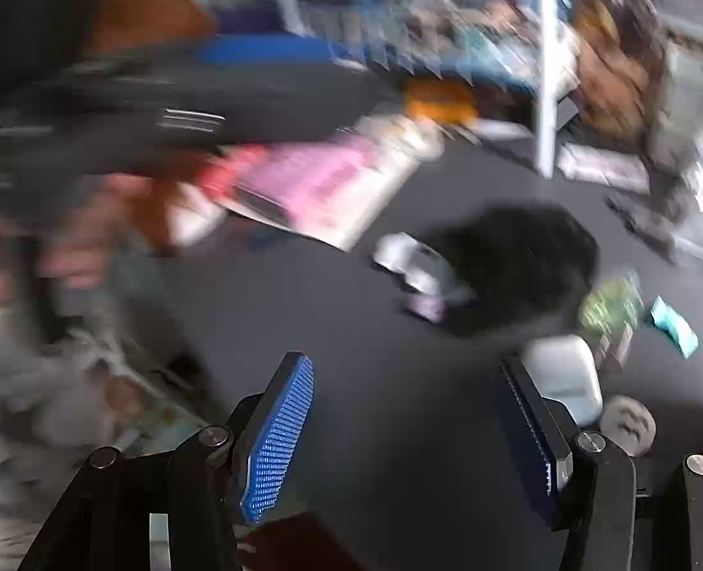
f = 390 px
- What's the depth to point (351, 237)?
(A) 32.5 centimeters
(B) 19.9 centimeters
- A
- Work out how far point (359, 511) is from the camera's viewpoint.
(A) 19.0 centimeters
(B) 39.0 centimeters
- A
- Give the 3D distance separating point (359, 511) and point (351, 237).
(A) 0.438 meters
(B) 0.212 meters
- B
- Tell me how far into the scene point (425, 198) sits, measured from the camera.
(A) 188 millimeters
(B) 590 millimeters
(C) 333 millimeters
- C
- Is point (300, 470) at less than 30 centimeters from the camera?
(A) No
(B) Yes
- B
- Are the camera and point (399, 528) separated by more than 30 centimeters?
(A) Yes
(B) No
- B
